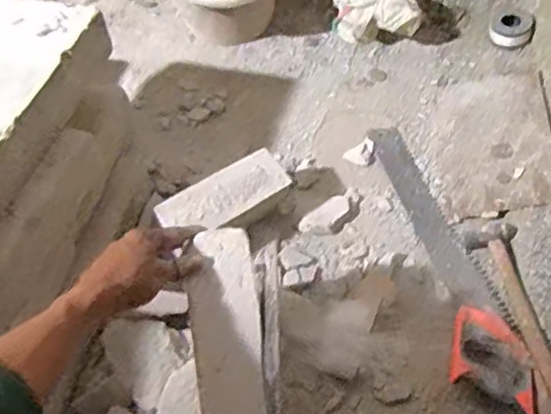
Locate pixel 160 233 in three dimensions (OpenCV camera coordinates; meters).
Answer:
(-0.122, 0.027, 0.687)

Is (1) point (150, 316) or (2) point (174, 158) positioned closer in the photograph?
(1) point (150, 316)

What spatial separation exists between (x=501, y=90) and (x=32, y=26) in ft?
2.675

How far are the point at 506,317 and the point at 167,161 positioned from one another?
2.050 ft

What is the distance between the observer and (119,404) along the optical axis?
2.826 feet

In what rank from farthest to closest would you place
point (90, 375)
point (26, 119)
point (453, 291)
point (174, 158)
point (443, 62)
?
point (443, 62), point (174, 158), point (453, 291), point (90, 375), point (26, 119)

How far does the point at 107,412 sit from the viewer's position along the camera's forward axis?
860 mm

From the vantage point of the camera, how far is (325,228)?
102.6cm

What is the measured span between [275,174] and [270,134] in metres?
0.230

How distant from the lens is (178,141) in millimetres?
1142

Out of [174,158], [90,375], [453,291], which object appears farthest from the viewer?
[174,158]

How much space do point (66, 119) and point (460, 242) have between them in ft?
2.040

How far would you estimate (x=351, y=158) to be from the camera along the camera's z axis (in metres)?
1.124

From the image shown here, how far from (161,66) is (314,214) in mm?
489

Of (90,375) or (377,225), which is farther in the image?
(377,225)

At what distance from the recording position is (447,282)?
969 mm

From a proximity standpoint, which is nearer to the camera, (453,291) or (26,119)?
(26,119)

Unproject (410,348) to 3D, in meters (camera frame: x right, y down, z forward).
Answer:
(0.193, 0.201, 0.880)

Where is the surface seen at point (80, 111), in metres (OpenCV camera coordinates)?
(-0.268, -0.135, 0.886)

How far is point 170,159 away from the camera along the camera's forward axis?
1.119m

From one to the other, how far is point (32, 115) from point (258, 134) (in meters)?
0.471

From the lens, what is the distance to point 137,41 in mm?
1311

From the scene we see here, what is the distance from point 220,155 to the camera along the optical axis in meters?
1.144
